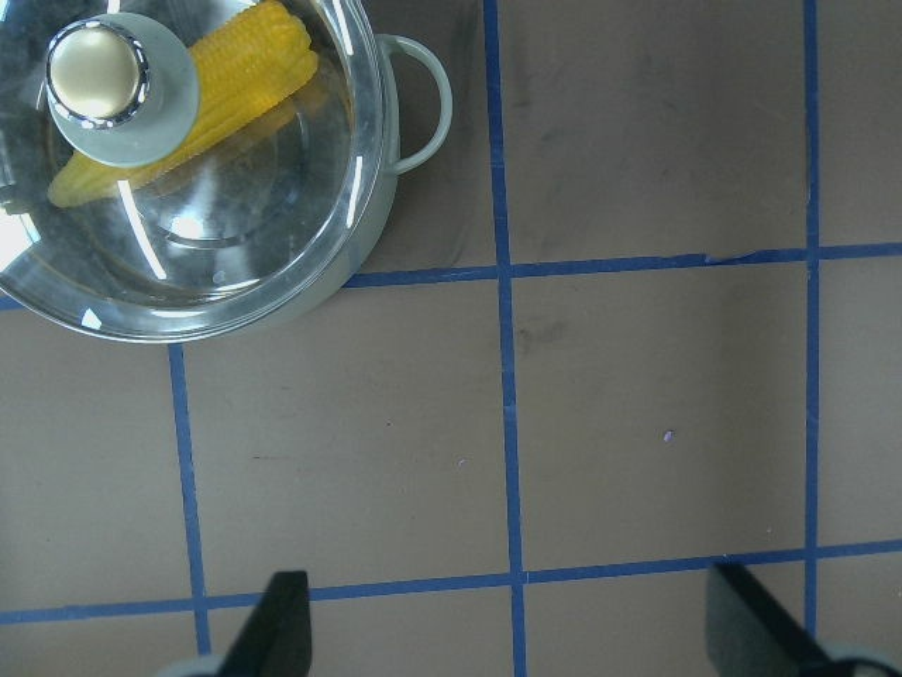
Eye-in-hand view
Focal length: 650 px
* **jaw alignment to the pot side handle at (396, 45) (mm; use signs: + is right and up):** [-44, 197]
* **TCP correction for the lid at (183, 257) (mm; use signs: + is right and up):** [-180, 86]
* **the corn at (255, 59) fingertip range (mm):** 332
